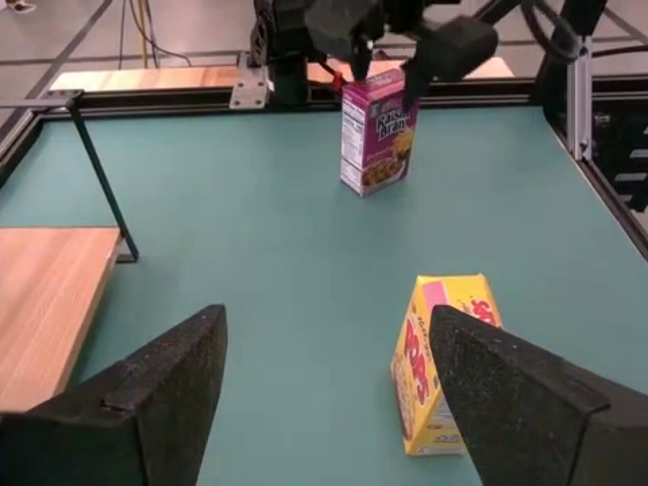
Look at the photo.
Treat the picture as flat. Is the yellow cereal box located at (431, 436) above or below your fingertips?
Below
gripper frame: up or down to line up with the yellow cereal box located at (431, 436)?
Down
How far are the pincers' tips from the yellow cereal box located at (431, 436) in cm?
22.3 cm
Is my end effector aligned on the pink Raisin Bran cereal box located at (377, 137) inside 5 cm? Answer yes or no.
No
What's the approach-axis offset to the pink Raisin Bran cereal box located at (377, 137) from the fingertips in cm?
37.5 cm
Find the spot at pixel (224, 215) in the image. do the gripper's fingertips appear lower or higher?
Lower
